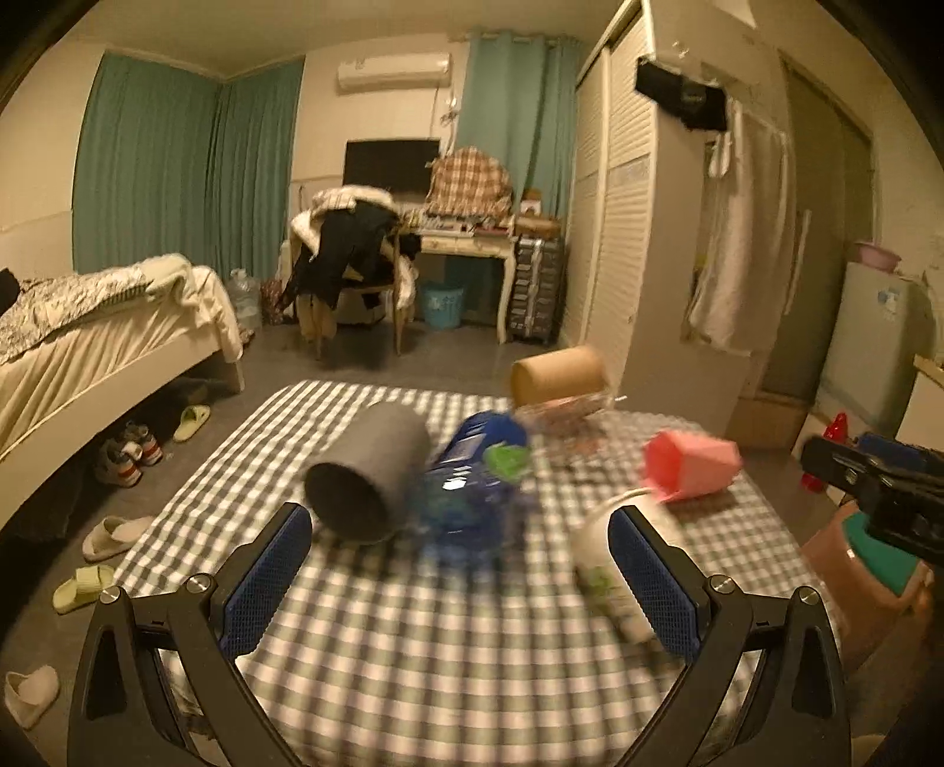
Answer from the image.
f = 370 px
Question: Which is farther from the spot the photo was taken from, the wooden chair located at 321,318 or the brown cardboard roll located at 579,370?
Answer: The wooden chair.

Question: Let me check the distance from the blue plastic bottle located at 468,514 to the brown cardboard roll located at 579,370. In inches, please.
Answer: 9.5 inches.

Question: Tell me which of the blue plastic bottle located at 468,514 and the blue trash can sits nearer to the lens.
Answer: The blue plastic bottle.

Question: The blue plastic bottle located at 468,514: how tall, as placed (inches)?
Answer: 2.6 inches.

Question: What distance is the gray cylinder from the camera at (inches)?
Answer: 10.5 inches.

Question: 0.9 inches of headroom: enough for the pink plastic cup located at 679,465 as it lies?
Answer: No.

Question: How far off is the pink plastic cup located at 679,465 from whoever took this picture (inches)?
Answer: 10.7 inches.

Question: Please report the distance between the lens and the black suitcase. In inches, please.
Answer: 88.8 inches.

